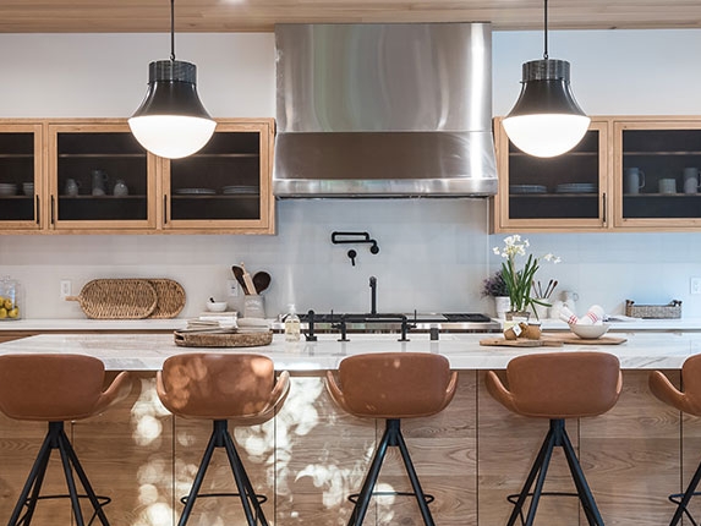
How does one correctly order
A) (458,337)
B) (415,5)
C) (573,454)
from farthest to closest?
1. (415,5)
2. (458,337)
3. (573,454)

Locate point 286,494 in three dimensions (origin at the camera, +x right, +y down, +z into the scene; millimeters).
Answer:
(-232, 851, 3209)

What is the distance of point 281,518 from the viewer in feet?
10.6

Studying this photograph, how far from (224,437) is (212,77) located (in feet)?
9.94

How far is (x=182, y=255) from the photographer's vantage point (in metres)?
5.46

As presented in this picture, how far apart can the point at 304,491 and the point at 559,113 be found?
5.37ft

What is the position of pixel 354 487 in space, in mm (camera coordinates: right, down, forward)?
(15, 825, 3195)

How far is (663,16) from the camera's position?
495 cm

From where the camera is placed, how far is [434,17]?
4995mm

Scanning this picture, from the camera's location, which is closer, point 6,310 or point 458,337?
point 458,337

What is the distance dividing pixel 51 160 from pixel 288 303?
5.27ft

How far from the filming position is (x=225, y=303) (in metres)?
5.35

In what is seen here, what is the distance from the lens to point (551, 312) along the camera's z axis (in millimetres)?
5175

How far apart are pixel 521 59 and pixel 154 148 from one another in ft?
9.56

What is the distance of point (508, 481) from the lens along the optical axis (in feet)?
10.5

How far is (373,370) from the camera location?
2.79 m

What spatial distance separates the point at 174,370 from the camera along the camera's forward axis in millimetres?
2843

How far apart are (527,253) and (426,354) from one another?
8.87 feet

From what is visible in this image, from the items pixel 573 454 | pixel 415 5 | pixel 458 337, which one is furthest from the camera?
pixel 415 5

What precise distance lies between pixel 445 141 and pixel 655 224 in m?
1.32

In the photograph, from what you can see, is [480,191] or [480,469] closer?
[480,469]

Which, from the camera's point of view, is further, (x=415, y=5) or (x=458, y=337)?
(x=415, y=5)

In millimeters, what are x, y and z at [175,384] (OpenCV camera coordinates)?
(-562, 393, 2843)
